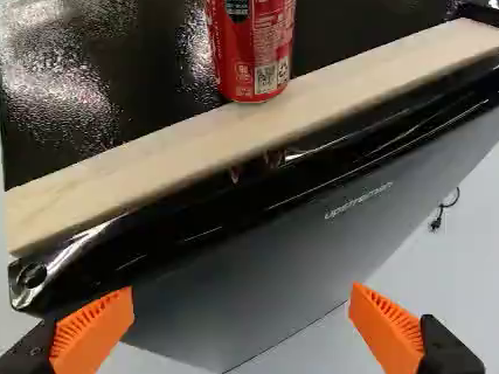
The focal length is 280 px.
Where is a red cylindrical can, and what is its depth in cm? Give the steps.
Location: (249, 16)
Edges: (208, 18), (293, 18)
Apparent span = 293 − 208 = 85 px
Physical span ≈ 5.3 cm
Depth = focal length × physical span / apparent span = 280 × 5.3 / 85 = 17.5 cm
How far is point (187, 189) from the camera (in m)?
0.185
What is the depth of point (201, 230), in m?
0.187
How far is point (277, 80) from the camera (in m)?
0.200
